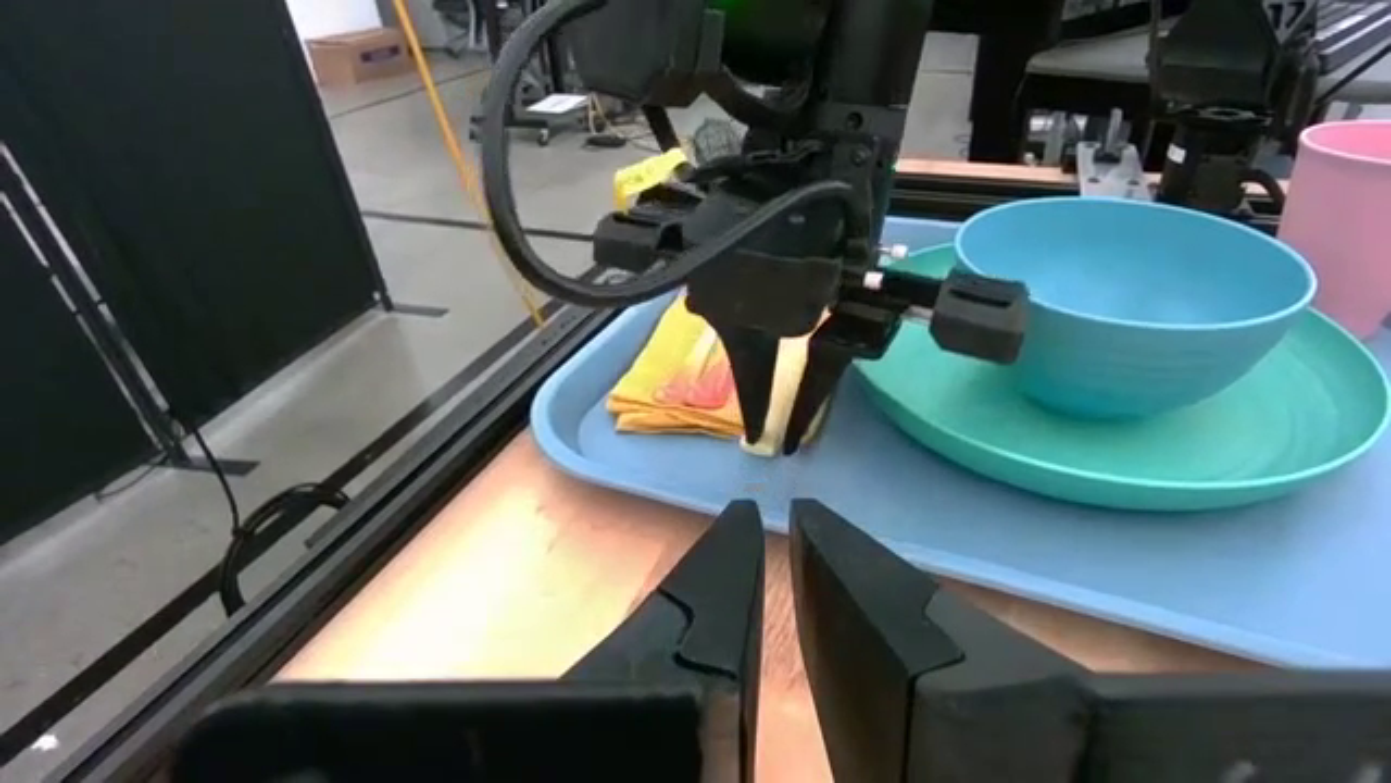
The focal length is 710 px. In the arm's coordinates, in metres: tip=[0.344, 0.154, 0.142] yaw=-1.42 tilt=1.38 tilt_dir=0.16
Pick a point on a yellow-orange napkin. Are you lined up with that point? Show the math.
Yellow-orange napkin: pixel (674, 392)
Where the gripper would land if lowered straight down: below the picture
Error right in the picture ~ -0.032 m
Error up in the picture ~ 0.246 m
Picture right, in the arm's axes = (cos(yaw), sin(yaw)) = (cos(-1.42), sin(-1.42)) = (0.150, -0.989)
Picture up, in the arm's axes = (-sin(yaw), cos(yaw)) = (0.989, 0.150)
Move = error right * picture right + error up * picture up = -0.032 * (0.150, -0.989) + 0.246 * (0.989, 0.150) = (0.238, 0.069) m
Target = tip + move = (0.344, 0.154) + (0.238, 0.069) = (0.582, 0.223) m
Distance to move = sqrt(0.238**2 + 0.069**2) = 0.248 m
Lined up (within 0.02 m)? 0.248 >= 0.02, so no
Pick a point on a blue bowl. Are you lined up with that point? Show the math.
Blue bowl: pixel (1170, 292)
Where the gripper would land if lowered straight down: below the picture
Error right in the picture ~ 0.227 m
Error up in the picture ~ 0.255 m
Picture right, in the arm's axes = (cos(yaw), sin(yaw)) = (cos(-1.42), sin(-1.42)) = (0.150, -0.989)
Picture up, in the arm's axes = (-sin(yaw), cos(yaw)) = (0.989, 0.150)
Move = error right * picture right + error up * picture up = 0.227 * (0.150, -0.989) + 0.255 * (0.989, 0.150) = (0.286, -0.186) m
Target = tip + move = (0.344, 0.154) + (0.286, -0.186) = (0.630, -0.032) m
Distance to move = sqrt(0.286**2 + (-0.186)**2) = 0.341 m
Lined up (within 0.02 m)? 0.341 >= 0.02, so no
